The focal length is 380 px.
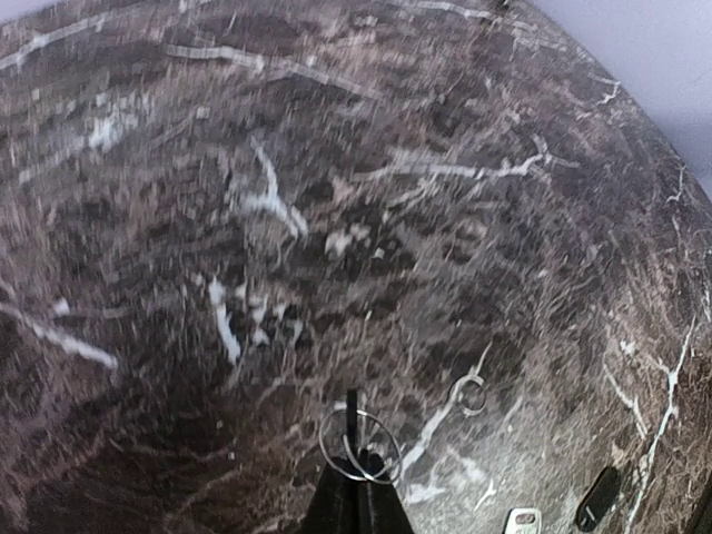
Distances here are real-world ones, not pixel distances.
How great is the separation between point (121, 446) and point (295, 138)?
0.190 m

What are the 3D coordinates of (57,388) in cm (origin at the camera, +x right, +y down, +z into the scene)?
(-12.9, 5.3, 13.0)

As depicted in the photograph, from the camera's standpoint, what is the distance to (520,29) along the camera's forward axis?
424 mm

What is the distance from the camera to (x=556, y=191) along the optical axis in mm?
269

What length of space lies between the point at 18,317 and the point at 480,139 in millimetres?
318

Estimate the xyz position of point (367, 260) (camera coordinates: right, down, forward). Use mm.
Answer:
(11, -4, 197)

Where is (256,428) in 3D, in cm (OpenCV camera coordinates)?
(-3.8, 6.7, 14.9)

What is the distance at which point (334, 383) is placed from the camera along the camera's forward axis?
0.166 meters

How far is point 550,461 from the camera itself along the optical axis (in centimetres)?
17.2

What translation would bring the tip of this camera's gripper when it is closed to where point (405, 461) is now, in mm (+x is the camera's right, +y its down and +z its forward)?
(24, 33, 65)

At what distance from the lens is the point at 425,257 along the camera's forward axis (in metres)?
0.208

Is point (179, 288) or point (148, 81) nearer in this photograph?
point (179, 288)

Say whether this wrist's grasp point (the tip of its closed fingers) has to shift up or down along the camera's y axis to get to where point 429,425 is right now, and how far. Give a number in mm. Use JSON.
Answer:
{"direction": "down", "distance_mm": 20}

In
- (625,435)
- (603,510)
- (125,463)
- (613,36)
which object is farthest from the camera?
(613,36)

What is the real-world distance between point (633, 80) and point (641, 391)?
60.2cm

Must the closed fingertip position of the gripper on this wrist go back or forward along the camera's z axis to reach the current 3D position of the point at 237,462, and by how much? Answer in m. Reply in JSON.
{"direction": "forward", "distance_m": 0.048}

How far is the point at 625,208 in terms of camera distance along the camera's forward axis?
0.295m

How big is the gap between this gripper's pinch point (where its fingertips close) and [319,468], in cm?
6.5

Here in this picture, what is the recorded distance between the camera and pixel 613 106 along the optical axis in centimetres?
40.6

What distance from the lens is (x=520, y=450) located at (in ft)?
0.562

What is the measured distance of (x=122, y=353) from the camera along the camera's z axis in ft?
0.480

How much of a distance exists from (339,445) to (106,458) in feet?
0.337

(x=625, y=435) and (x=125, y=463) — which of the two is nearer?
(x=125, y=463)

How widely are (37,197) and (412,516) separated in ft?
0.834

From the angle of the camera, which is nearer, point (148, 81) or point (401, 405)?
point (401, 405)

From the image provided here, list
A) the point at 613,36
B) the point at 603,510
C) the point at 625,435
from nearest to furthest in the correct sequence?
1. the point at 603,510
2. the point at 625,435
3. the point at 613,36

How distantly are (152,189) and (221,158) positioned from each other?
4.3 centimetres
